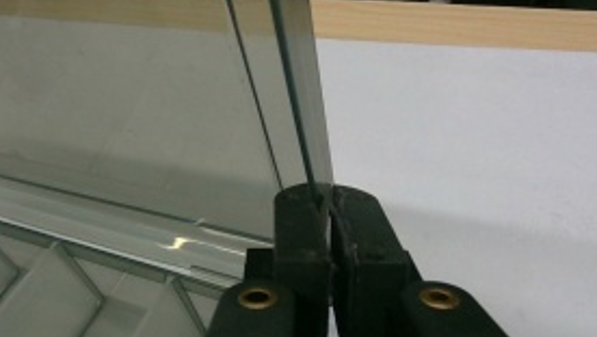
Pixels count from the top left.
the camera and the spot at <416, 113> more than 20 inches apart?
no
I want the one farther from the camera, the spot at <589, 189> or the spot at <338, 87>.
the spot at <338, 87>
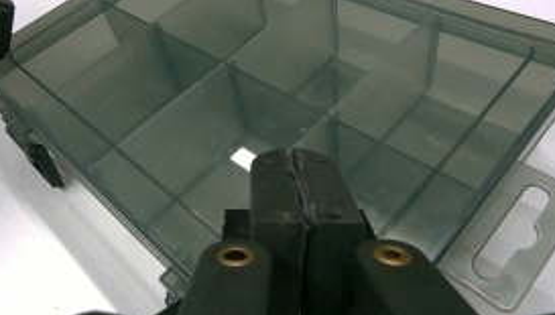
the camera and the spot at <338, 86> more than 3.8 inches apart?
yes
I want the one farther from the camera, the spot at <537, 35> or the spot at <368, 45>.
the spot at <368, 45>
